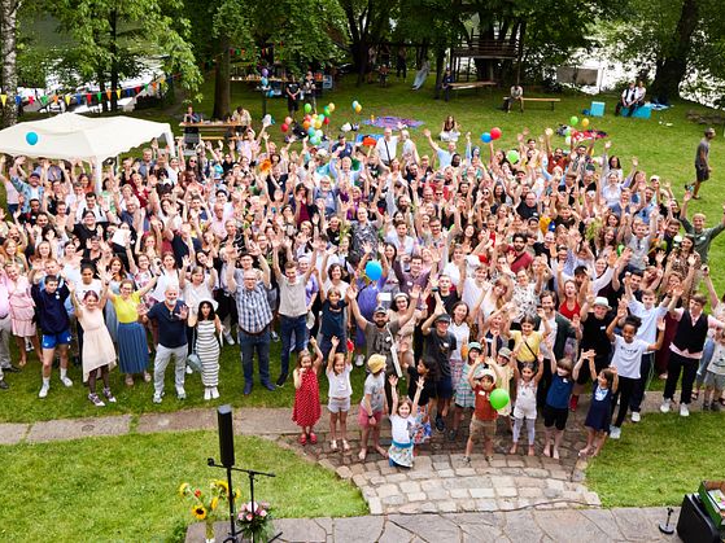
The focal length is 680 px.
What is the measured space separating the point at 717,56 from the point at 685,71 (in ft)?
3.97

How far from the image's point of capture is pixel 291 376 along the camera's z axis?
28.6ft

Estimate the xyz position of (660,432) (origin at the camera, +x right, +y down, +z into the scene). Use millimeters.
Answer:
(3353, 1808, 7679)

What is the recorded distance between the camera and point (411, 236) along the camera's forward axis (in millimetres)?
9478

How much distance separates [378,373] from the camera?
6956mm

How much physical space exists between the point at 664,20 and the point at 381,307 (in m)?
24.6

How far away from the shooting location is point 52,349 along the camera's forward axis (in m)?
7.88

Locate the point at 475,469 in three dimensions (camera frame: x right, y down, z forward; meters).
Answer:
(1.15, 2.03, 6.95)

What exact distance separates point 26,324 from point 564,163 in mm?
10125

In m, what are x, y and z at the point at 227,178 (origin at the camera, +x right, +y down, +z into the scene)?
(-2.39, -1.65, 11.99)

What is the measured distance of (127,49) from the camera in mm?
22078

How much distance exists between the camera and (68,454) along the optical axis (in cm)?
707

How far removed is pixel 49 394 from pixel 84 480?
73.6 inches

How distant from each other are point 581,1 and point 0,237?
73.0 feet

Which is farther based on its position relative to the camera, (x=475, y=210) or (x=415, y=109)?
(x=415, y=109)

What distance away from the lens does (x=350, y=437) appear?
24.8 feet

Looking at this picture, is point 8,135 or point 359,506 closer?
point 359,506

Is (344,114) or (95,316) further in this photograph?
(344,114)

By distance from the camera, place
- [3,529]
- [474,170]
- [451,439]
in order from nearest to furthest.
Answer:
1. [3,529]
2. [451,439]
3. [474,170]

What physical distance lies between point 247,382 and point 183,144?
29.5ft

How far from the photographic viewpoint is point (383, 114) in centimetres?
2217

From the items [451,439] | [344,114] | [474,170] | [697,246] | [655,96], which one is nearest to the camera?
[451,439]

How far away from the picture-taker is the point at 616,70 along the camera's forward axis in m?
31.1
